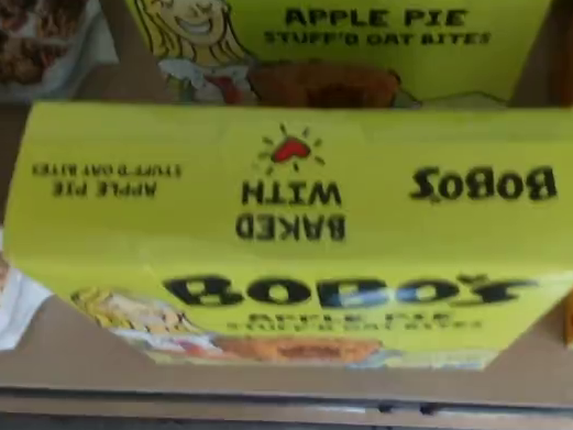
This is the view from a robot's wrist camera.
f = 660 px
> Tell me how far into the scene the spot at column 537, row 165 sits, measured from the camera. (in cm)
About 17.2 cm
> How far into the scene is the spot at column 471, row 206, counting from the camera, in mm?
About 171 mm
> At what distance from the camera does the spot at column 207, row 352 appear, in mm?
About 276 mm
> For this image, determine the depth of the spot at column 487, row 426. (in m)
About 0.905 m
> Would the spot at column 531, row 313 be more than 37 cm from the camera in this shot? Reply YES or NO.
NO
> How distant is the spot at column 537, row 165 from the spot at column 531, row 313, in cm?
About 5.6 cm
